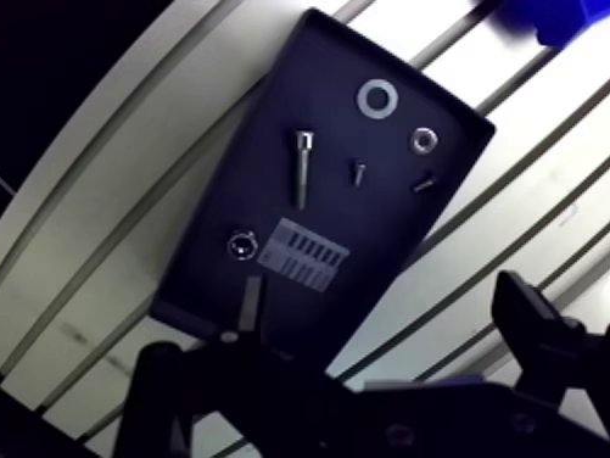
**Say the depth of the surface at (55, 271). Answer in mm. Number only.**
302

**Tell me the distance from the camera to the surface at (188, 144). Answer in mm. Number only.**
272

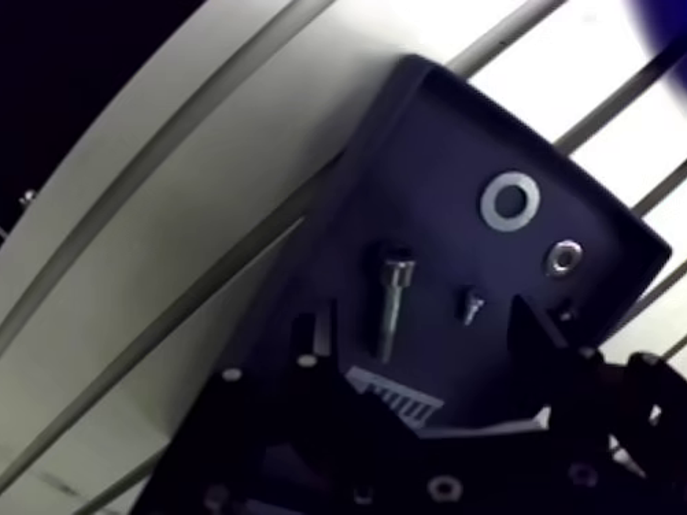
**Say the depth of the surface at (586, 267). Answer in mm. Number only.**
206

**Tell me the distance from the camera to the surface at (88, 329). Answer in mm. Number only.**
204

